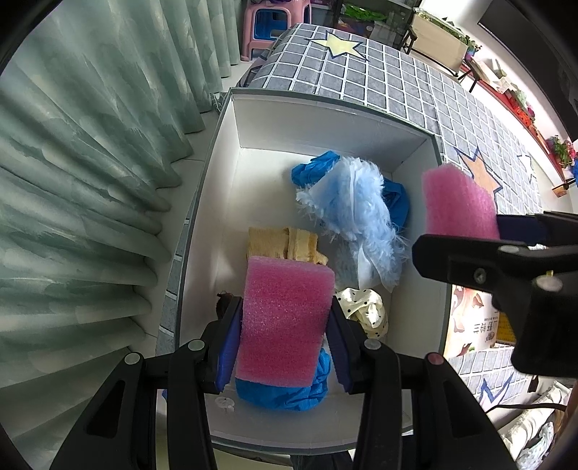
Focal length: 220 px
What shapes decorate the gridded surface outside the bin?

It is decorated with stars.

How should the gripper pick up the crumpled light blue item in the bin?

Pinch a bunched-up fold gently and lift it slowly, since it looks thin and floppy.

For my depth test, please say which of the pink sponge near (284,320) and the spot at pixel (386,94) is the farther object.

The spot at pixel (386,94).

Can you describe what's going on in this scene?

A black gripper with pink pads reaches over an open, pale bin that holds a few soft, crumpled items. The bin sits on a tiled-pattern surface beside a draped curtain. Some small furniture and other household things are visible in the background.

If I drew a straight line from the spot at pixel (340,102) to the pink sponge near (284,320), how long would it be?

17.8 cm.

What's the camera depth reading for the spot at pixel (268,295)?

9.9 cm.

